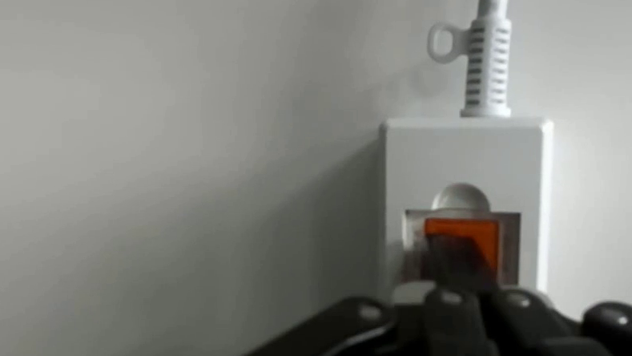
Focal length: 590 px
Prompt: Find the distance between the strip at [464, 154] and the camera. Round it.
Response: 0.16 m, roughly.

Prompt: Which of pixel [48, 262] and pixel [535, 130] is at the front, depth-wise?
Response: Pixel [535, 130], I think.

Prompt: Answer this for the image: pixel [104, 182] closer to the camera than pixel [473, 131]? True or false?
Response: false

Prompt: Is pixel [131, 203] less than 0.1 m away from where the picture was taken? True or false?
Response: false

